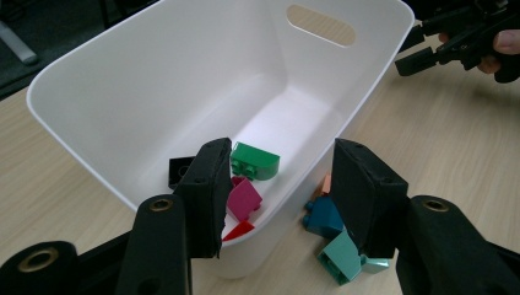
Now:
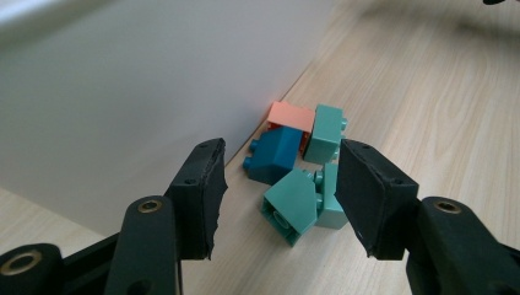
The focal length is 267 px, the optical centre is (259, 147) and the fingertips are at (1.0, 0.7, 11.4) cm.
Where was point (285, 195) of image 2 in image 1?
[337, 250]
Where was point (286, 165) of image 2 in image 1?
[339, 228]
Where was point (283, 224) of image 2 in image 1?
[335, 270]
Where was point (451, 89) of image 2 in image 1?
[466, 155]
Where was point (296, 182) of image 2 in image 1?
[345, 241]
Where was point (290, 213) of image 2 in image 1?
[342, 264]
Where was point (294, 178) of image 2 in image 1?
[344, 238]
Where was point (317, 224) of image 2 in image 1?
[358, 269]
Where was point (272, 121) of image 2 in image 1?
[325, 191]
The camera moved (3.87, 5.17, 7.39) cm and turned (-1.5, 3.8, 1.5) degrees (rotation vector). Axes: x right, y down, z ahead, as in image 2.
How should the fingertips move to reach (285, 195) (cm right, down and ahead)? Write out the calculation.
In image 1: (337, 250)
Lens distortion: small
Corrected for the turn = (337, 250) rotated by (1.5, -3.8, -1.5) degrees = (320, 239)
Disparity in y = 239 - 195 = 44 px
Pixels from centre = 239 - 147 = 92 px
Depth = (focal length × move down - pixels from centre × move ahead) / disparity = (267 × 5.17 - 92 × 7.39) / 44 = (1380.39 - 679.88) / 44 = 700.51 / 44 = 15.9 cm
Right of the camera = (x - centre x) × depth / focal length = (285 - 259) × 15.9 / 267 = 1.5 cm
Down from the camera = (y - centre y) × depth / focal length = (195 - 147) × 15.9 / 267 = 2.9 cm
Offset = (right, down, depth) - fingertips = (1.5, 2.9, 15.9) - (1.0, 0.7, 11.4) = (0.5, 2.2, 4.5) cm
Between the fingers? no
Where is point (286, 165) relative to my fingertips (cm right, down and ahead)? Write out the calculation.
In image 1: (339, 228)
Lens distortion: small
Corrected for the turn = (339, 228) rotated by (1.5, -3.8, -1.5) degrees = (321, 217)
Disparity in y = 217 - 165 = 52 px
Pixels from centre = 217 - 147 = 70 px
Depth = (focal length × move down - pixels from centre × move ahead) / disparity = (267 × 5.17 - 70 × 7.39) / 52 = (1380.39 - 517.3) / 52 = 863.09 / 52 = 16.6 cm
Right of the camera = (x - centre x) × depth / focal length = (286 - 259) × 16.6 / 267 = 1.7 cm
Down from the camera = (y - centre y) × depth / focal length = (165 - 147) × 16.6 / 267 = 1.1 cm
Offset = (right, down, depth) - fingertips = (1.7, 1.1, 16.6) - (1.0, 0.7, 11.4) = (0.7, 0.4, 5.2) cm
Between the fingers? no
